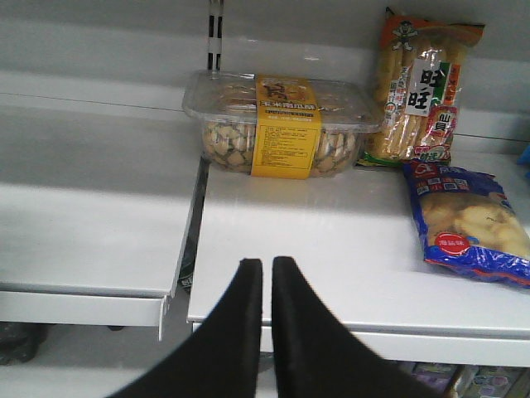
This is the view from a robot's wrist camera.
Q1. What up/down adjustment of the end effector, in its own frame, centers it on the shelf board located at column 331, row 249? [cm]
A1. Shift 13.8 cm down.

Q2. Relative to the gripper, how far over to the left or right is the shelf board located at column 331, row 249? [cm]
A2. 7.2 cm to the right, approximately.

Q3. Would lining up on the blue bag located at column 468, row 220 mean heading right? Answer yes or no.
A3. yes

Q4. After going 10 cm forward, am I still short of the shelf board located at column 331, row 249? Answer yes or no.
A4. yes

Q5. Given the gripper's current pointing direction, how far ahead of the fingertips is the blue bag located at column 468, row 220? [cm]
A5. The blue bag located at column 468, row 220 is 29.1 cm ahead.

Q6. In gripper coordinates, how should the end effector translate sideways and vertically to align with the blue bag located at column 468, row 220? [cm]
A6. Move the gripper 21.8 cm to the right and 11.6 cm down.

